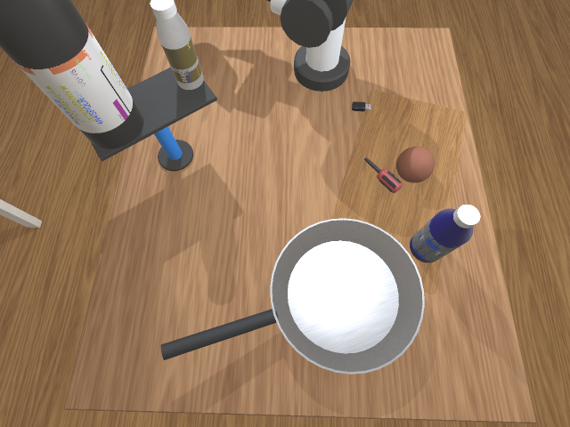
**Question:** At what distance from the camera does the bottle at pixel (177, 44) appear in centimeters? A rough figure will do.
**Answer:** around 47 cm

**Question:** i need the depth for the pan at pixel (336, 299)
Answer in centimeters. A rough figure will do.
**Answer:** around 56 cm

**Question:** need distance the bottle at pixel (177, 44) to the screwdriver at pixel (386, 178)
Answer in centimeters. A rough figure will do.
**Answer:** around 41 cm

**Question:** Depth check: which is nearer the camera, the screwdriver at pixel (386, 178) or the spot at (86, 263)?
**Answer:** the screwdriver at pixel (386, 178)

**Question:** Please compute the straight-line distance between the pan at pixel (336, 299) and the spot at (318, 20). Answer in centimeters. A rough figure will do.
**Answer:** around 47 cm

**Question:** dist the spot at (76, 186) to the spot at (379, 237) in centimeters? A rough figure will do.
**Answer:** around 151 cm

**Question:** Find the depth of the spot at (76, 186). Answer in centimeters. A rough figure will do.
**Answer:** around 157 cm

